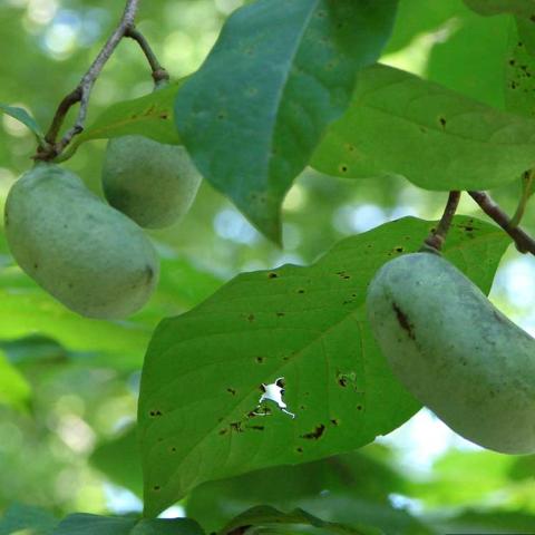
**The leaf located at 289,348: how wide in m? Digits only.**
0.102

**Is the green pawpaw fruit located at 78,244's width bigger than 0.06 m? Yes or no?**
no

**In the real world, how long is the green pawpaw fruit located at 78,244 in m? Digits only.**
0.079

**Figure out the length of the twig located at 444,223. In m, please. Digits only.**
0.029

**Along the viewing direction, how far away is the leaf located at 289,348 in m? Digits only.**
0.929

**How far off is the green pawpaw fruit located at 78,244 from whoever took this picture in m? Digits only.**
0.803

